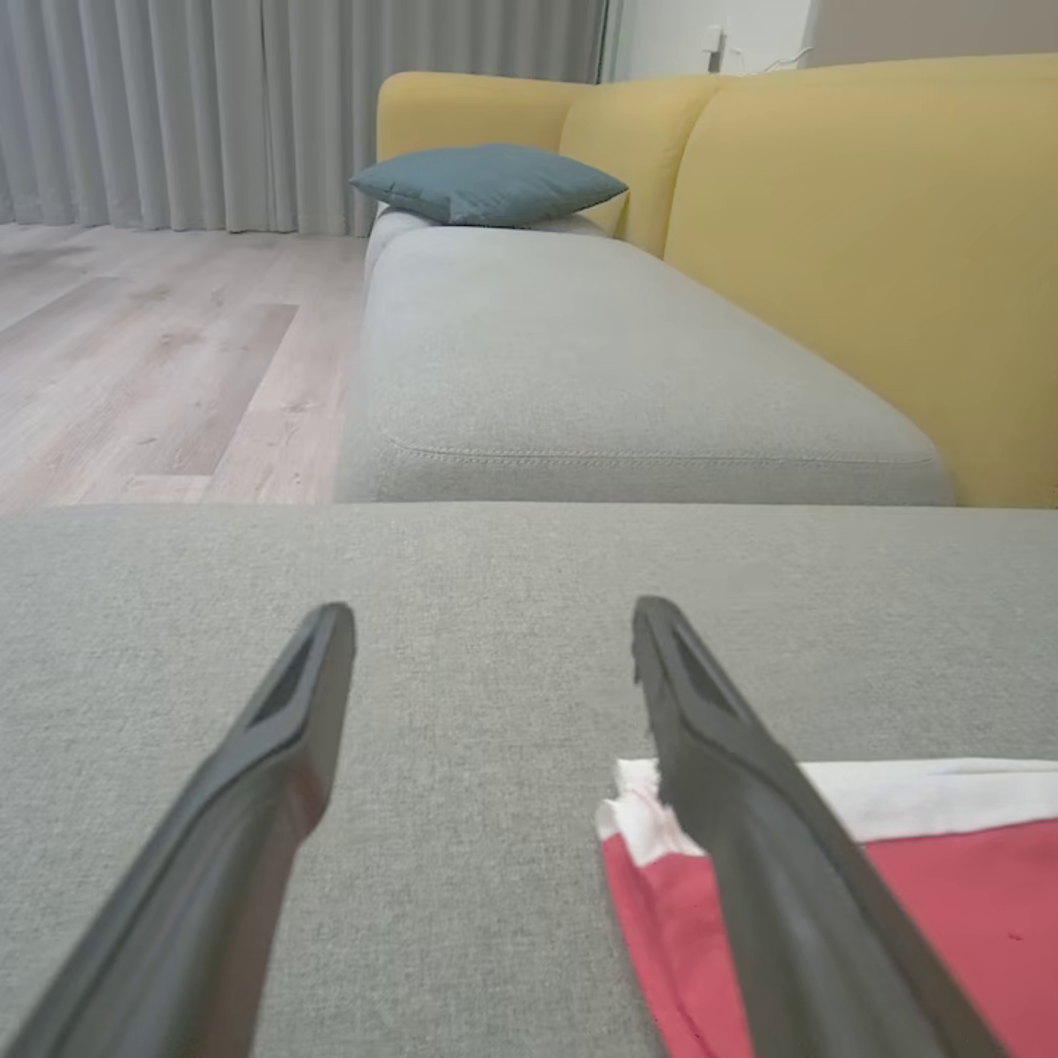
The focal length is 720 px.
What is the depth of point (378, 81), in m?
3.132
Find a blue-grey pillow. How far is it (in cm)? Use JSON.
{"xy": [498, 185], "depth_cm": 153.3}
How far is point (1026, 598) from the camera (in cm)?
35.1
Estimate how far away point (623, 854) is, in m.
0.212
